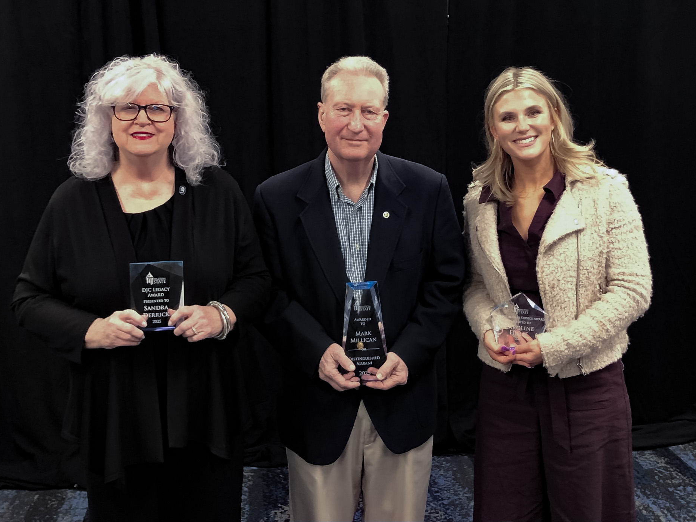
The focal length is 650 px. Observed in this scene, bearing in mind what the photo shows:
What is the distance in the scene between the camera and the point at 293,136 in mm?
3454

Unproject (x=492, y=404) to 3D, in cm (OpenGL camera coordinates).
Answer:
(48, -47, -214)

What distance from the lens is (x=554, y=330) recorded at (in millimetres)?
1957

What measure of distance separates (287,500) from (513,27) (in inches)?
109

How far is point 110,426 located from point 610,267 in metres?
1.55

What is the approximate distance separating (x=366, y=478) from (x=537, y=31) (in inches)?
103

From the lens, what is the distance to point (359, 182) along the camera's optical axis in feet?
6.78

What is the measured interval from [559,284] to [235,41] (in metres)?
2.22

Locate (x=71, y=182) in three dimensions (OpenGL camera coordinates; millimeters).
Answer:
(-800, 226, -1874)

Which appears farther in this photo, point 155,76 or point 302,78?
point 302,78

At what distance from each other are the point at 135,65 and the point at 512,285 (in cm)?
132

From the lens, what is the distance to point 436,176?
2.14 metres

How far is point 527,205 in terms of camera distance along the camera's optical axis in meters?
2.08

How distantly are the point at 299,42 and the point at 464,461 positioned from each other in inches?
97.0

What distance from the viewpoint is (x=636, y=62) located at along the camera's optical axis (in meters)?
3.64

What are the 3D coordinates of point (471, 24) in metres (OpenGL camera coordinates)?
(0.67, 1.28, -3.50)

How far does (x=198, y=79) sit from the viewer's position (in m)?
3.39

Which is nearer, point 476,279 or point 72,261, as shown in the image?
point 72,261

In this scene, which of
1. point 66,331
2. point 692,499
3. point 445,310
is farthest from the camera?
point 692,499

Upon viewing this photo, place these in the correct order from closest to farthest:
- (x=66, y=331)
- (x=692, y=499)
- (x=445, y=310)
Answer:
(x=66, y=331) → (x=445, y=310) → (x=692, y=499)

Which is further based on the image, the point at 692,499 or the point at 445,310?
the point at 692,499

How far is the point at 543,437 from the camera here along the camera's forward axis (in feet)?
6.75

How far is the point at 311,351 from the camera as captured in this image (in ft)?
6.48
